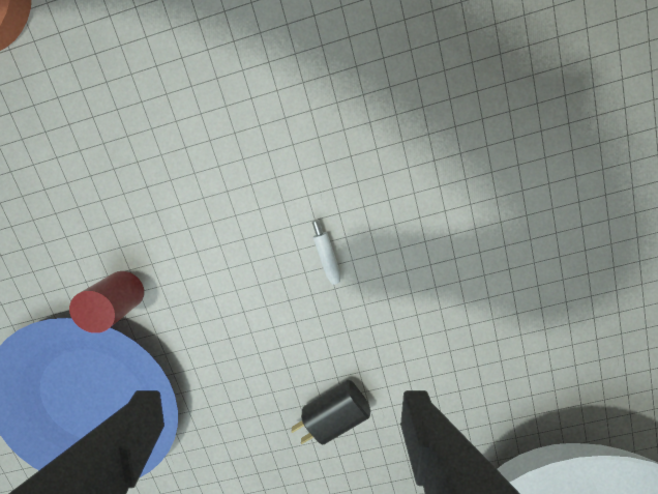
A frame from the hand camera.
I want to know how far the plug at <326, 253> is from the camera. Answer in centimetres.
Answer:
about 28.6cm
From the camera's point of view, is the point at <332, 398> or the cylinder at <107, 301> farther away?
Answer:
the point at <332, 398>
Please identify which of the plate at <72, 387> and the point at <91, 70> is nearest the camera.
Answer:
the point at <91, 70>
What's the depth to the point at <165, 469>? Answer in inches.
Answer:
about 13.8in
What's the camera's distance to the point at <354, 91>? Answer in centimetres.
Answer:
about 26.8cm
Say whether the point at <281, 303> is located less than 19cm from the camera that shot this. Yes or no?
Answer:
no
